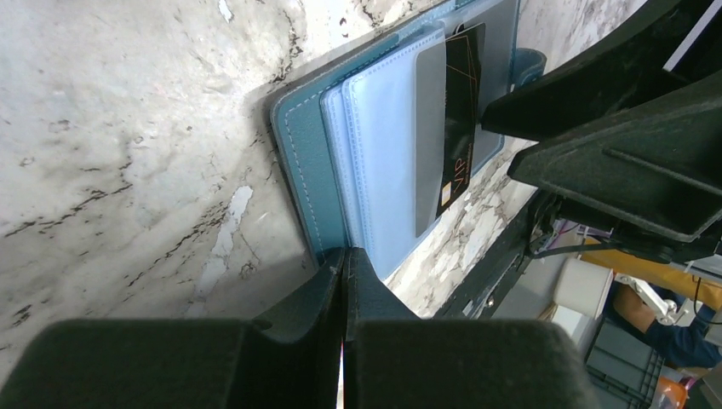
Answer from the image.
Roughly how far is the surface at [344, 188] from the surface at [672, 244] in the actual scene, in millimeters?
406mm
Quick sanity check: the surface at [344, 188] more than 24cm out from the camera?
no
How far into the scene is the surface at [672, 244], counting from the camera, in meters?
0.372m
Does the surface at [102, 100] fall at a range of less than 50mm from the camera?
no
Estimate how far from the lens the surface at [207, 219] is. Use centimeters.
10.2cm
